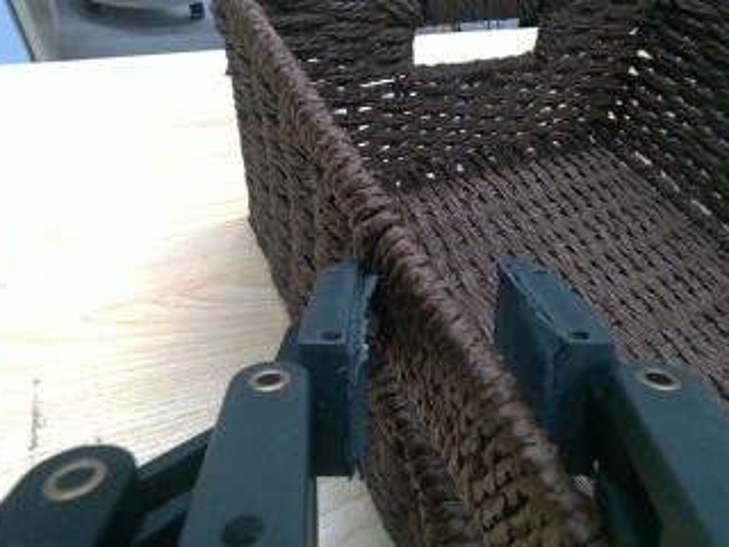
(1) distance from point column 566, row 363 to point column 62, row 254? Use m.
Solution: 0.241
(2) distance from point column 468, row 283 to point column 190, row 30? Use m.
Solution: 1.780
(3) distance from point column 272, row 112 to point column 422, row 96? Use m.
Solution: 0.122
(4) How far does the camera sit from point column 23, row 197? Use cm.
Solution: 26.2
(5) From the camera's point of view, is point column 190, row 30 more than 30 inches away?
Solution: Yes.
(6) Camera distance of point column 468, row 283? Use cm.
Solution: 23.5
